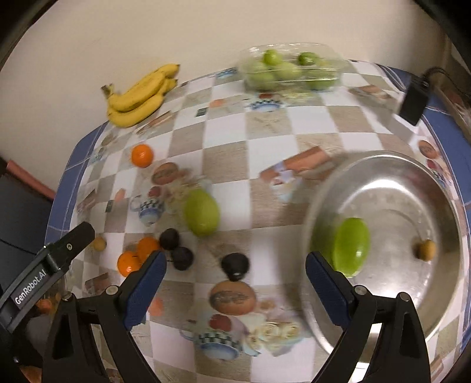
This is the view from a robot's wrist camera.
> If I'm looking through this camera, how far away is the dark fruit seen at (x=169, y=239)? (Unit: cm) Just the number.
19.6
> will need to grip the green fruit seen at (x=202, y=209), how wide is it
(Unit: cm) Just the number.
3.8
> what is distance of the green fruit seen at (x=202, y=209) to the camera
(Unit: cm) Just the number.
18.3
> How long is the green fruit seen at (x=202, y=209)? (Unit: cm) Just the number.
5.4
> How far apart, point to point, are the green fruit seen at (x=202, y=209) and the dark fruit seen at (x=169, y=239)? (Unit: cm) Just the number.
5.7
